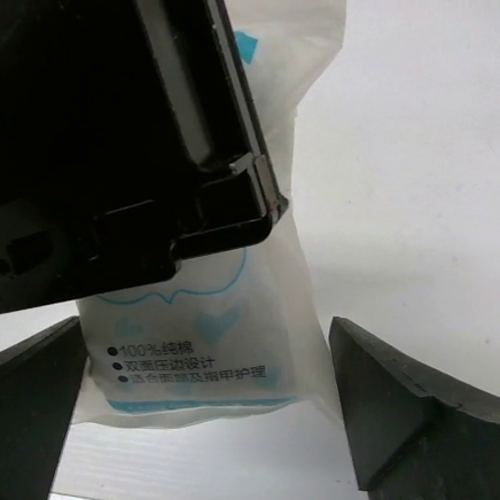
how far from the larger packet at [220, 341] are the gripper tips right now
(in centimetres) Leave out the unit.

2.5

